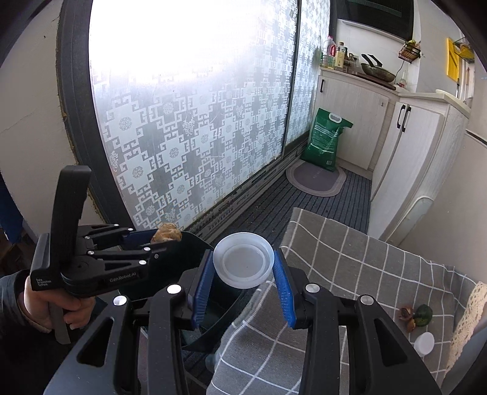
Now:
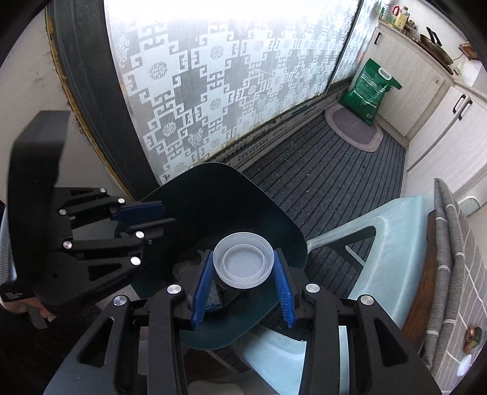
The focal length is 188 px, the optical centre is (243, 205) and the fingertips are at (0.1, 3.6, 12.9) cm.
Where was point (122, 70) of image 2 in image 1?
[115, 173]
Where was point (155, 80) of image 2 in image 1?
[136, 179]
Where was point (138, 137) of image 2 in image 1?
[130, 217]
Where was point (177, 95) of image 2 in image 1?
[152, 187]
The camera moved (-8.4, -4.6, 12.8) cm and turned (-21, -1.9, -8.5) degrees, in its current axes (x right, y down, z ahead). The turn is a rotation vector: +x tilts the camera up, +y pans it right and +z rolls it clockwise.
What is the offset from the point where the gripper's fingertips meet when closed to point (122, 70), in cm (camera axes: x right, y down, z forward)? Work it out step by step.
Match in image 1: (115, 173)
Lens distortion: too large to triangulate
Depth by eye ~ 14.8 cm
Right of the camera ~ -14.9 cm
Down from the camera ~ -16.7 cm
Offset = (right, down, depth) - fingertips = (-14.9, -16.7, 14.8) - (0.1, 3.6, 12.9) = (-15.0, -20.3, 1.9) cm
If I closed now, would that point be between the fingertips? no
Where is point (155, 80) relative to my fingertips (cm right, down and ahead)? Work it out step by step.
Match in image 1: (136, 179)
Lens distortion: too large to triangulate
Depth by eye ~ 20.0 cm
Right of the camera ~ -12.4 cm
Down from the camera ~ -17.7 cm
Offset = (right, down, depth) - fingertips = (-12.4, -17.7, 20.0) - (0.1, 3.6, 12.9) = (-12.5, -21.3, 7.1) cm
If I closed now, would that point be between the fingertips? no
